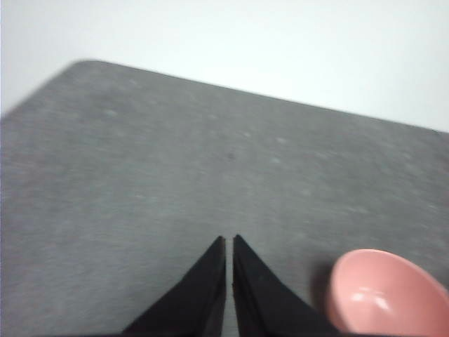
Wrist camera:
Q: Left or right: which way must the jaws travel to line up with the bowl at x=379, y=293?
1: left
2: right
A: 2
Q: In the approach direction, what's the distance between the fingertips and the bowl?
1: 3.6 cm
2: 16.6 cm
3: 7.7 cm
4: 35.9 cm
A: 2
Q: Which vertical way does the arm shift, in its camera's picture, to aim straight at the bowl?
1: down
2: up
A: 1
